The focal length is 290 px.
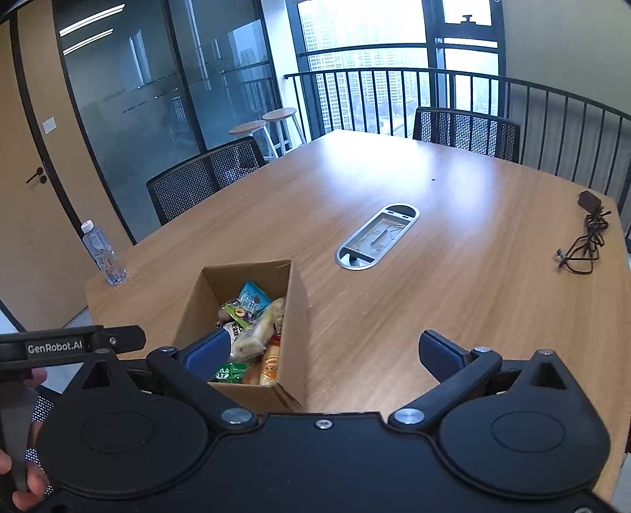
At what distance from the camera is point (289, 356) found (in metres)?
0.319

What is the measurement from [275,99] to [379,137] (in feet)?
5.572

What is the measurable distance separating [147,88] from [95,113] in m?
0.411

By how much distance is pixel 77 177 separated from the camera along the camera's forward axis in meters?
1.356

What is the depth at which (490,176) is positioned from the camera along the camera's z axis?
73.3cm

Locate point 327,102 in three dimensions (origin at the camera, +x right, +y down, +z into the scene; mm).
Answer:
(33, -1273, 2117)

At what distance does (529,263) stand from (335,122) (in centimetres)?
208.7

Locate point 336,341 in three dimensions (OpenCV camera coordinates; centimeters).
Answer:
(1.9, 11.7, 42.2)

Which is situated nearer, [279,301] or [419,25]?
[279,301]

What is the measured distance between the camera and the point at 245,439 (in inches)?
1.95

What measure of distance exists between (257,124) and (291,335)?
1940 mm

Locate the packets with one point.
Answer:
(252, 315)

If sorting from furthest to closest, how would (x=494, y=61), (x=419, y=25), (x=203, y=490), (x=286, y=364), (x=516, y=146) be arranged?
(x=419, y=25) > (x=494, y=61) > (x=516, y=146) > (x=286, y=364) > (x=203, y=490)

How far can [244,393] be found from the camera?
286 millimetres

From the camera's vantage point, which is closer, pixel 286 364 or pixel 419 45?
pixel 286 364

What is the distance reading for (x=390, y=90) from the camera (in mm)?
1712

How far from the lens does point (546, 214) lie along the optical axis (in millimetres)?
571

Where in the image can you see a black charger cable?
[583, 241]

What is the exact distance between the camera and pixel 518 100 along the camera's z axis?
1.175 metres
